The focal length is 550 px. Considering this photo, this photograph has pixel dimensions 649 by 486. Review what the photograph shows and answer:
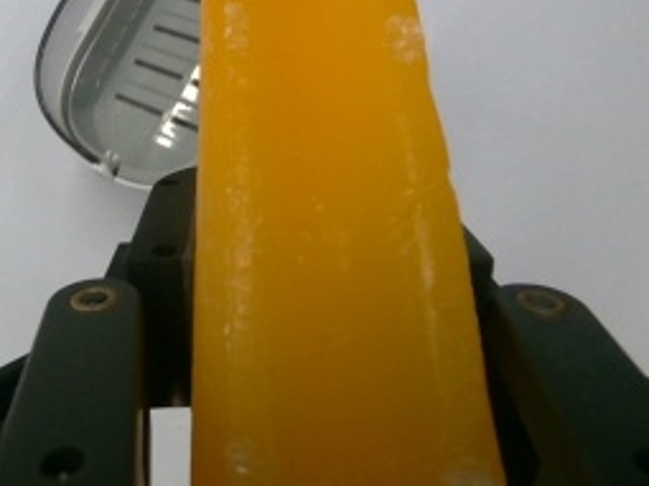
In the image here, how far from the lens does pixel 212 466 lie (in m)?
0.064

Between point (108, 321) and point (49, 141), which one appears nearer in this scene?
point (108, 321)

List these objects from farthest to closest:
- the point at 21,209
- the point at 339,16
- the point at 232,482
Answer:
the point at 21,209, the point at 339,16, the point at 232,482

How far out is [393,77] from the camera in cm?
8.4

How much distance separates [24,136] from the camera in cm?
24.1

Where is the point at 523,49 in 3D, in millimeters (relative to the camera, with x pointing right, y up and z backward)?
(85, 84, -250)

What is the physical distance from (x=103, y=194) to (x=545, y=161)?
0.633 feet

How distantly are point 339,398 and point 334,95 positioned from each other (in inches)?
1.68

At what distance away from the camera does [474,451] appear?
0.226ft

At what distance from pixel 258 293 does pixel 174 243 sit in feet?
0.074

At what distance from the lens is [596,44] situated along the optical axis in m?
0.252

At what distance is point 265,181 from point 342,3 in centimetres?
3.3

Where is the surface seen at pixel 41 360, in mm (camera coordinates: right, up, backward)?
(-33, -14, -62)

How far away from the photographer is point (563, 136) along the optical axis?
24.7cm

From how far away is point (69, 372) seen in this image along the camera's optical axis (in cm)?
6.0

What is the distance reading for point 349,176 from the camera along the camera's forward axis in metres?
0.078

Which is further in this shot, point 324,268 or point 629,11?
point 629,11

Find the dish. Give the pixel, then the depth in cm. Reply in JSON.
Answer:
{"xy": [125, 64], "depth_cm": 21.4}

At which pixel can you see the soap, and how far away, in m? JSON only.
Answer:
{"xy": [321, 240], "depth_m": 0.074}
